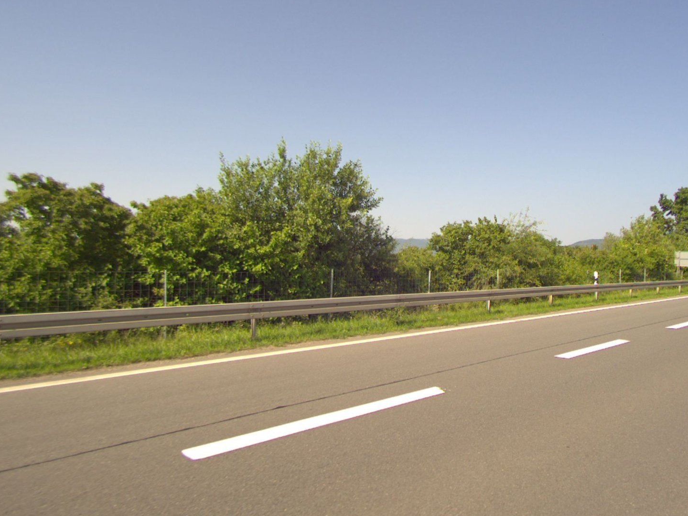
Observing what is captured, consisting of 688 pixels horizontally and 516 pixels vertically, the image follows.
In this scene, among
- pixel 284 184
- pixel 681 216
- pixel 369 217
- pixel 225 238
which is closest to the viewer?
pixel 225 238

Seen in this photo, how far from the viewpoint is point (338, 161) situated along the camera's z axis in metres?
13.9

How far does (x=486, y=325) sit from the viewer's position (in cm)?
1223

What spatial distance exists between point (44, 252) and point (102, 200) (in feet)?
6.32

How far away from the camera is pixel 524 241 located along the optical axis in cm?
1943

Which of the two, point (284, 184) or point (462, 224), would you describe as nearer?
point (284, 184)

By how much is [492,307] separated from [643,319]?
15.8 ft

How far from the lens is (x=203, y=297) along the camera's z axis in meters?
10.9

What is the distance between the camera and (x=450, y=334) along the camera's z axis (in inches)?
416

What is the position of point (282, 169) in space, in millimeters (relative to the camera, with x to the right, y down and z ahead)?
(-1601, -2235, 12651)

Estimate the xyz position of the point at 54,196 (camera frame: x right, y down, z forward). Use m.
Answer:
(-5.98, -1.23, 10.35)

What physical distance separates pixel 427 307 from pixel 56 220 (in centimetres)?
1022

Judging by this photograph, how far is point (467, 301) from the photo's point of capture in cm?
1341

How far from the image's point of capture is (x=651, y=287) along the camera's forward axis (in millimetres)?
26675

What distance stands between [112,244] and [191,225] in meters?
1.87

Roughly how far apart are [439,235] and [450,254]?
3.18 feet

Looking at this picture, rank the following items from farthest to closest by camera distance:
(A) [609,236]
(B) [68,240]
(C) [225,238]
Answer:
1. (A) [609,236]
2. (C) [225,238]
3. (B) [68,240]

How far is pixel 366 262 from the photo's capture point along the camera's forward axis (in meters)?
17.2

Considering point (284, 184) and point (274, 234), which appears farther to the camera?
point (284, 184)

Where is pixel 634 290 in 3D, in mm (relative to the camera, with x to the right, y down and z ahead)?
(16513, 1764, 25826)

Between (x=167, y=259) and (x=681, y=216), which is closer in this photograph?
(x=167, y=259)

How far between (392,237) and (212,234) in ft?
21.6

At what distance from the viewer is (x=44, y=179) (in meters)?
10.5
